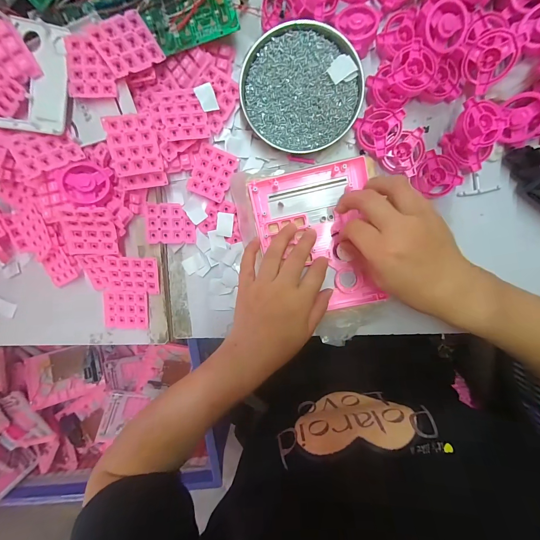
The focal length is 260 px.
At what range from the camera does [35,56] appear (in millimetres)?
277

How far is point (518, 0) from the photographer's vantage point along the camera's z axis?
0.894ft

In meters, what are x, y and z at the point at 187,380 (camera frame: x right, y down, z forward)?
(-0.092, 0.122, 0.292)

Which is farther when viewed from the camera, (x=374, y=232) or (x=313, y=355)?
(x=313, y=355)

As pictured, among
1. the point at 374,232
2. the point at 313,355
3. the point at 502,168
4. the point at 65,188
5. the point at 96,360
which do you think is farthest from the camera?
the point at 96,360

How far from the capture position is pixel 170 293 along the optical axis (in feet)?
1.173

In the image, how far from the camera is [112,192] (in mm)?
303

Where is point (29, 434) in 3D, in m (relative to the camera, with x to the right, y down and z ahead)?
(-0.647, 0.441, 0.706)

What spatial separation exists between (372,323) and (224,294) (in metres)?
0.202

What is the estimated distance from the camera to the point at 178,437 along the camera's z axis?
0.282 meters

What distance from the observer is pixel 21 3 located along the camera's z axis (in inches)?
10.79

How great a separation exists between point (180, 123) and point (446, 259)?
0.996 ft

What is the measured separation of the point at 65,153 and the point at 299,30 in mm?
291

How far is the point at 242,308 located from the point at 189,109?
0.236 metres

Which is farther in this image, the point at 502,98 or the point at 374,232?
the point at 502,98

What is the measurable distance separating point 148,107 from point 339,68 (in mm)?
225

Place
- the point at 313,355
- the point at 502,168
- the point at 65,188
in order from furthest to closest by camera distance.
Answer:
1. the point at 313,355
2. the point at 502,168
3. the point at 65,188

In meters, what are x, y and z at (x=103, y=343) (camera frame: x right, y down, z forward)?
(-0.230, 0.101, 0.362)

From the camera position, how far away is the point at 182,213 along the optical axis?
1.100ft

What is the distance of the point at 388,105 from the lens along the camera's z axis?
29.8cm

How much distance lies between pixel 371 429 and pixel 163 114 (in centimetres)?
37.8

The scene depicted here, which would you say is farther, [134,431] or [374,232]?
[134,431]

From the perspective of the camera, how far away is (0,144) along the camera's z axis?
0.941 ft
